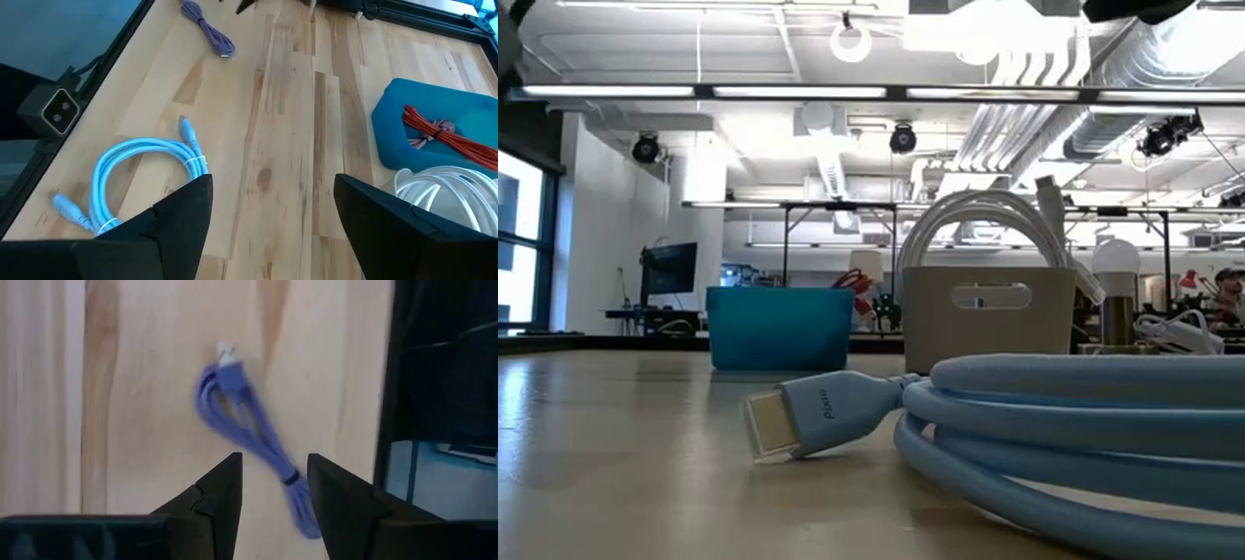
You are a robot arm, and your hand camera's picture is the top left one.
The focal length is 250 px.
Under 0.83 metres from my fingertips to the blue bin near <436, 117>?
Yes
